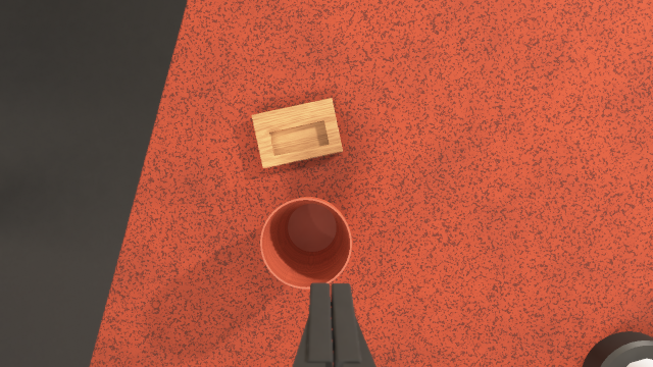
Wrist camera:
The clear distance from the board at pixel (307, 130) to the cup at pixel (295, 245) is 37 mm.
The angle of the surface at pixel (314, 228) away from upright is 90 degrees.
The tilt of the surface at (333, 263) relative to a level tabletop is 83 degrees.
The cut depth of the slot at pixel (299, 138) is 6 mm.
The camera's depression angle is 87 degrees.
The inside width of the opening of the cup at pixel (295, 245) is 66 mm.
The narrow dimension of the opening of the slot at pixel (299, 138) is 22 mm.
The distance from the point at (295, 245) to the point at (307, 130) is 109 mm.
